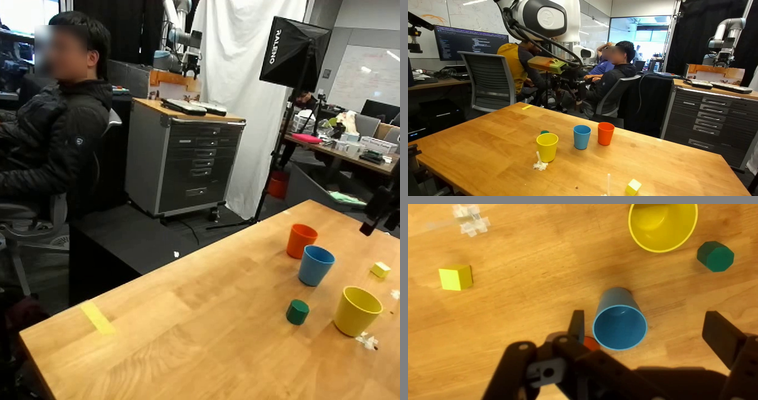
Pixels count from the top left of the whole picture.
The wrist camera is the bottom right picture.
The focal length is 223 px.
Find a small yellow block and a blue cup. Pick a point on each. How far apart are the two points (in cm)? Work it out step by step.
Small yellow block: at (455, 278), depth ≈ 33.9 cm
Blue cup: at (619, 327), depth ≈ 36.0 cm
Gap across the image ≈ 26.3 cm
Depth gap = 36.0 − 33.9 = 2.1 cm
Distance = √(gap across the image² + depth gap²) = √(26.3² + 2.1²) = 26.4 cm
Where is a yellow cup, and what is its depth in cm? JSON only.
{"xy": [663, 216], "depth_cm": 32.0}
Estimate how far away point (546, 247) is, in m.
0.345
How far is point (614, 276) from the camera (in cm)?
36.5
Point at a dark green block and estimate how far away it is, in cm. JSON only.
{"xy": [716, 257], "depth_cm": 31.2}
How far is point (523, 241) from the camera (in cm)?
34.1
